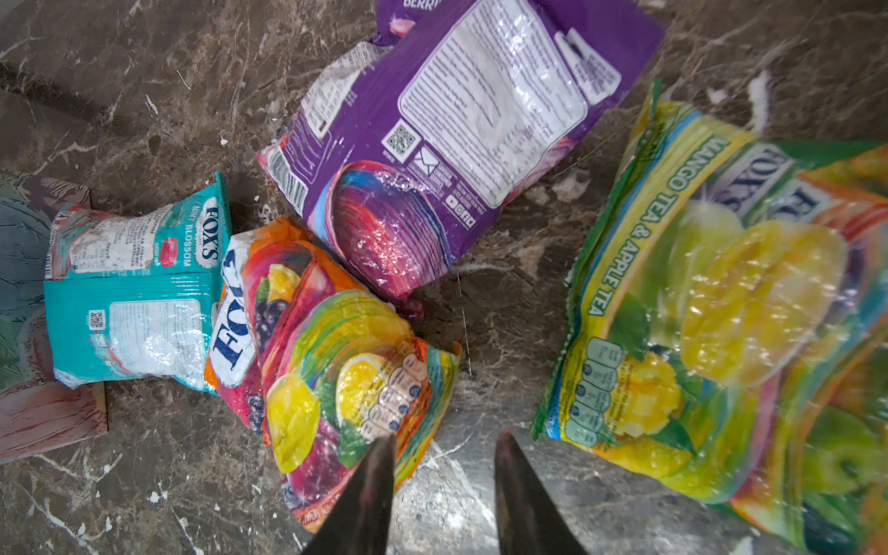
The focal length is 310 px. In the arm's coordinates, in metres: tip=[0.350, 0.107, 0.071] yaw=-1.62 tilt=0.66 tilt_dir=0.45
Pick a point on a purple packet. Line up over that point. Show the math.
Purple packet: pixel (433, 124)
Where the gripper would land: (488, 400)
Gap right in the picture ~ -0.010 m
Gap up in the picture ~ 0.111 m
Picture right, in the arm's axes = (cos(yaw), sin(yaw)) = (cos(-1.62), sin(-1.62)) = (-0.049, -0.999)
Picture up, in the arm's axes = (-sin(yaw), cos(yaw)) = (0.999, -0.049)
Move = gap right * picture right + gap up * picture up = -0.010 * (-0.049, -0.999) + 0.111 * (0.999, -0.049) = (0.111, 0.005) m
Goal = tip + move = (0.350, 0.107) + (0.111, 0.005) = (0.461, 0.112) m
Distance to move = sqrt(0.111**2 + 0.005**2) = 0.111 m
Lined up to begin with (within 0.02 m)? 0.111 >= 0.02, so no
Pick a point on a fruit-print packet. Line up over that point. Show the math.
Fruit-print packet: pixel (719, 382)
Where the gripper would land: (488, 400)
Gap right in the picture ~ 0.083 m
Gap up in the picture ~ 0.019 m
Picture right, in the arm's axes = (cos(yaw), sin(yaw)) = (cos(-1.62), sin(-1.62)) = (-0.049, -0.999)
Picture up, in the arm's axes = (-sin(yaw), cos(yaw)) = (0.999, -0.049)
Move = gap right * picture right + gap up * picture up = 0.083 * (-0.049, -0.999) + 0.019 * (0.999, -0.049) = (0.015, -0.084) m
Goal = tip + move = (0.350, 0.107) + (0.015, -0.084) = (0.365, 0.023) m
Distance to move = sqrt(0.015**2 + (-0.084)**2) = 0.085 m
Lined up to begin with (within 0.02 m)? 0.085 >= 0.02, so no
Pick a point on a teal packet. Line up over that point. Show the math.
Teal packet: pixel (134, 278)
Where the gripper would land: (488, 400)
Gap right in the picture ~ -0.217 m
Gap up in the picture ~ 0.059 m
Picture right, in the arm's axes = (cos(yaw), sin(yaw)) = (cos(-1.62), sin(-1.62)) = (-0.049, -0.999)
Picture up, in the arm's axes = (-sin(yaw), cos(yaw)) = (0.999, -0.049)
Move = gap right * picture right + gap up * picture up = -0.217 * (-0.049, -0.999) + 0.059 * (0.999, -0.049) = (0.070, 0.214) m
Goal = tip + move = (0.350, 0.107) + (0.070, 0.214) = (0.420, 0.321) m
Distance to move = sqrt(0.070**2 + 0.214**2) = 0.225 m
Lined up to begin with (within 0.02 m)? 0.225 >= 0.02, so no
